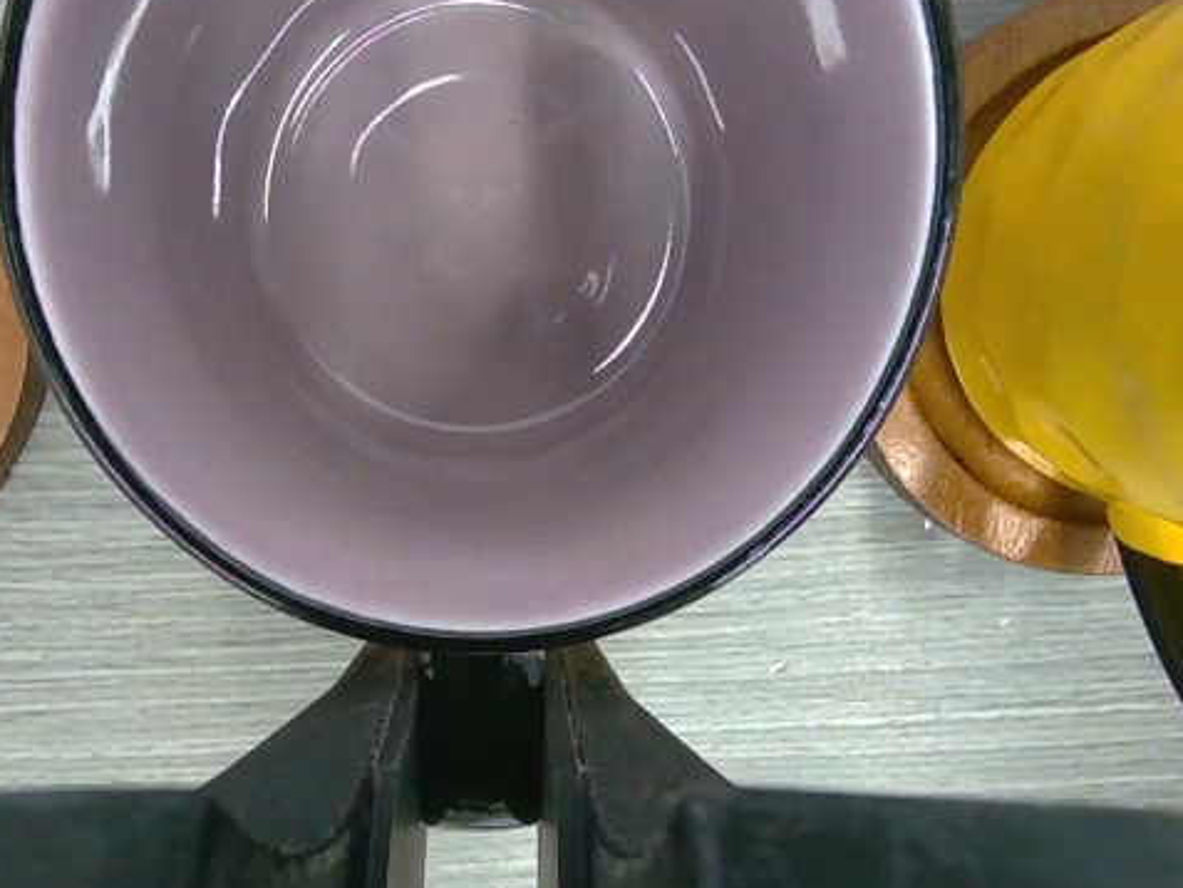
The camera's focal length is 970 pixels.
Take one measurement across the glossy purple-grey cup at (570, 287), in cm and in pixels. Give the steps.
Physical span ≈ 8.3 cm
Edge pixels: (18, 287), (936, 287)
Span in pixels = 936 - 18 = 918 px
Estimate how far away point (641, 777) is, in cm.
8.4
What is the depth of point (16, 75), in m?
0.084
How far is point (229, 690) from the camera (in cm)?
20.4
